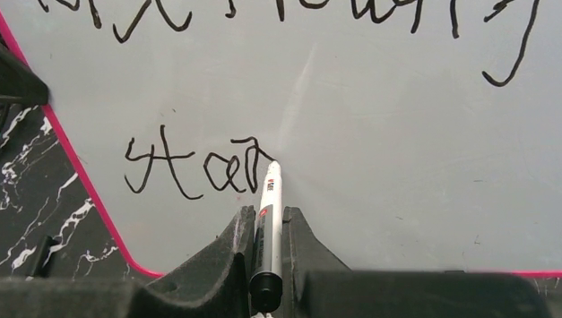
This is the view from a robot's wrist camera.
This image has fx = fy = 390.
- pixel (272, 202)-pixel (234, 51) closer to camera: pixel (272, 202)
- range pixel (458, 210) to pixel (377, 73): 10.6 centimeters
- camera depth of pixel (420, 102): 20.6 centimeters
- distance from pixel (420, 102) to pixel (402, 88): 1.3 centimeters
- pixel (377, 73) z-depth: 20.0 centimeters
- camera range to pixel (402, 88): 20.3 centimeters
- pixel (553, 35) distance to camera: 17.8 centimeters
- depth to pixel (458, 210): 24.1 centimeters
